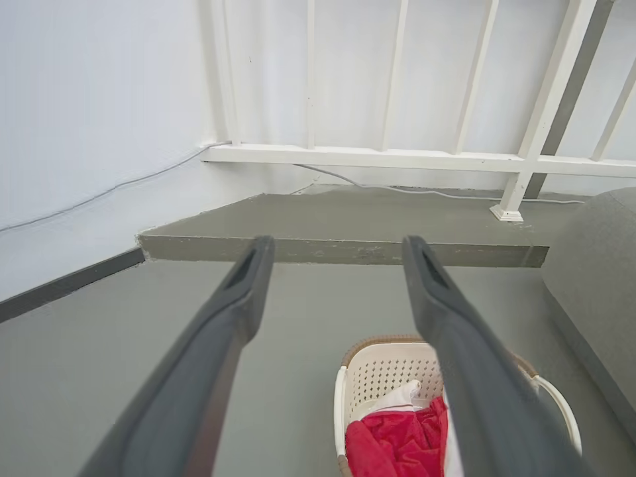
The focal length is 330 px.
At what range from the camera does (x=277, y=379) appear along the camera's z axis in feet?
1.917

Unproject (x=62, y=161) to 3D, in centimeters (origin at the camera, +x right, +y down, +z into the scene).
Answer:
(-50.2, -15.2, 62.2)

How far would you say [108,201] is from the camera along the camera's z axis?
28.18 inches

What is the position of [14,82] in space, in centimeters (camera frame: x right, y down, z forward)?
(-51.5, -26.4, 52.0)

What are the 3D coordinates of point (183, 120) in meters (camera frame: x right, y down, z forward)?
(-0.313, -0.275, 0.743)

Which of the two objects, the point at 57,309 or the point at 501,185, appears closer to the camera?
the point at 57,309

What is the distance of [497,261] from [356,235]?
15.01 inches

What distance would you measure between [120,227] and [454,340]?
0.851 meters

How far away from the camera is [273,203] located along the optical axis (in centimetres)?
95.2

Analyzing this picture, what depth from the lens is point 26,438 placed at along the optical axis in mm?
489

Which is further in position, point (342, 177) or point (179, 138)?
point (342, 177)

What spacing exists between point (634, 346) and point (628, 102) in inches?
25.75

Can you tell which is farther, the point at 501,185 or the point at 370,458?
the point at 501,185

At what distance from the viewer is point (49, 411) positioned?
524mm

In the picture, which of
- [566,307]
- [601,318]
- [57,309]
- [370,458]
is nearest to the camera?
[370,458]

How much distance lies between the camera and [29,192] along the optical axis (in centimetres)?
60.8

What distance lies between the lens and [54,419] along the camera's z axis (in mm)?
514

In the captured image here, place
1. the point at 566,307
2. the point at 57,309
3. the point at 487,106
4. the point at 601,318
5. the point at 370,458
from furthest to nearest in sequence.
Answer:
the point at 487,106 > the point at 57,309 > the point at 566,307 > the point at 601,318 > the point at 370,458

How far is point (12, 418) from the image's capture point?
0.510 meters

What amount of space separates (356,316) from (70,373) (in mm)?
549

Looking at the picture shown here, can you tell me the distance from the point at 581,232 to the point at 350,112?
678mm

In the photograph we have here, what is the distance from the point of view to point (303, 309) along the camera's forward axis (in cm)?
71.9

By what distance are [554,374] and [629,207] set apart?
0.327 meters
